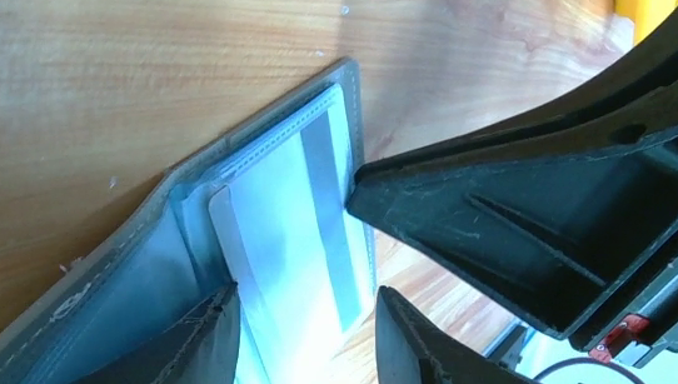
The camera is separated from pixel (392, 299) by 130 millimetres.
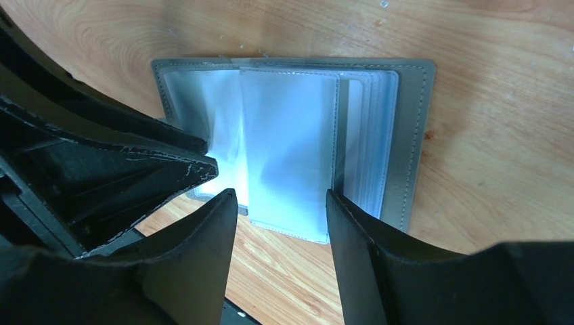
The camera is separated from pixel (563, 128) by 110 millimetres.
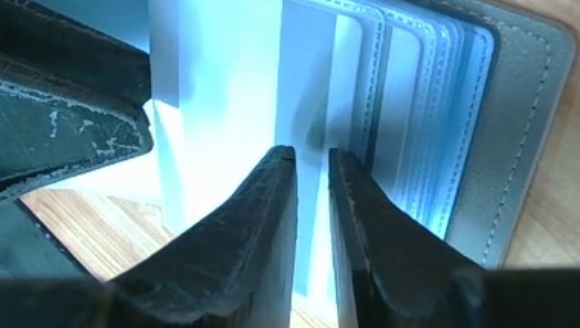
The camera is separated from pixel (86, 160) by 154 millimetres.
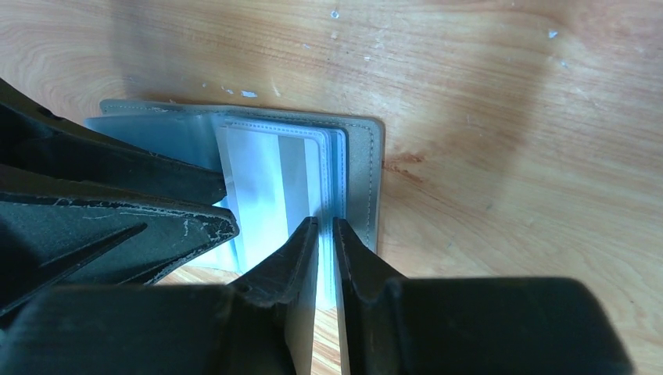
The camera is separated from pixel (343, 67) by 127 millimetres.
